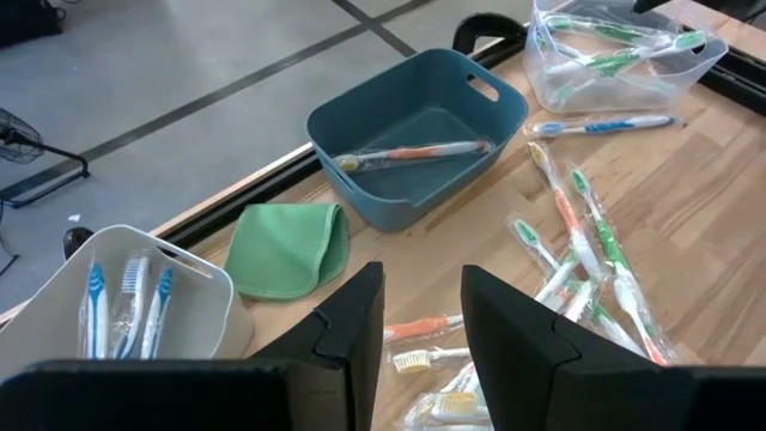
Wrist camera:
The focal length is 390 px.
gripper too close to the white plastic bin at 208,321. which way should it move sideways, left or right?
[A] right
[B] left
[A] right
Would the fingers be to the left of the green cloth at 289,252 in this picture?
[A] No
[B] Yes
[A] No
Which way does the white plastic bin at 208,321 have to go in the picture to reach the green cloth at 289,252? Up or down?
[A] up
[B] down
[A] up
